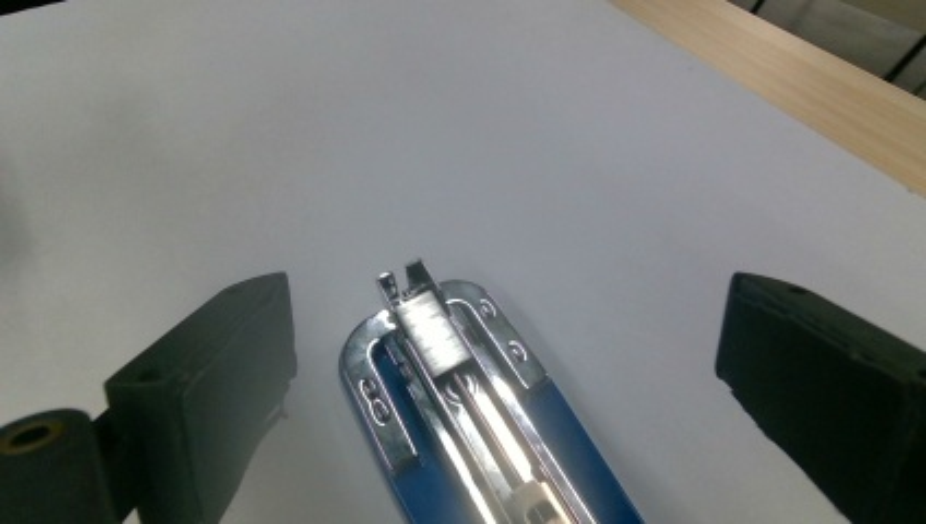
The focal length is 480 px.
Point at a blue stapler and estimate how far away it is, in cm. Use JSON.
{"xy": [488, 453], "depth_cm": 11.7}
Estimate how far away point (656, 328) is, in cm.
16.6
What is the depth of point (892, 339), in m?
0.07
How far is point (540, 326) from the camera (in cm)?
16.8
